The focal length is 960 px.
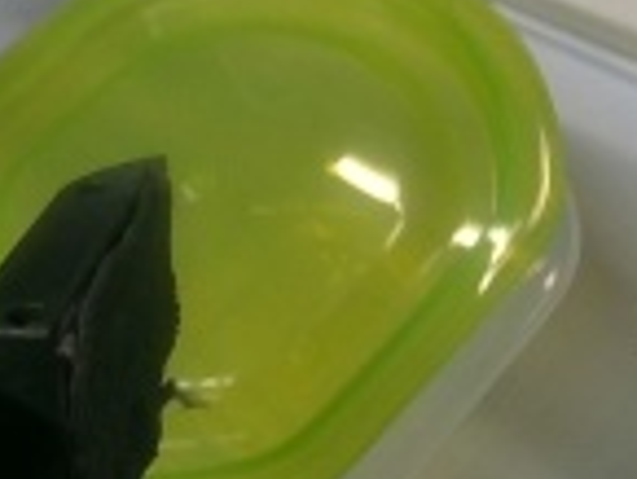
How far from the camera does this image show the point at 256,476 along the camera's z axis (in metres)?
0.110

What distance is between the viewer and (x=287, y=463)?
10.9 centimetres

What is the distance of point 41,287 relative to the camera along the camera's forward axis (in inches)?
2.96

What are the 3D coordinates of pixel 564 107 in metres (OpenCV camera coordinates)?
(0.054, -0.029, 0.208)

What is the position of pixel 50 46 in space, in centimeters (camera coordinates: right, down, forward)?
(-4.6, -3.3, 16.3)

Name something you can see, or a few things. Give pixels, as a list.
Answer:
- lid (256, 191)

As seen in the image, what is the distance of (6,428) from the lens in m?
0.071

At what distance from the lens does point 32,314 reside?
0.072 m

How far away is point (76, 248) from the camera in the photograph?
0.081m

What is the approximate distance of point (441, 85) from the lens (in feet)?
0.454

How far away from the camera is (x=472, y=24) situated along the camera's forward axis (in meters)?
0.141

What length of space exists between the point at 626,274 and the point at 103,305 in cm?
13.0
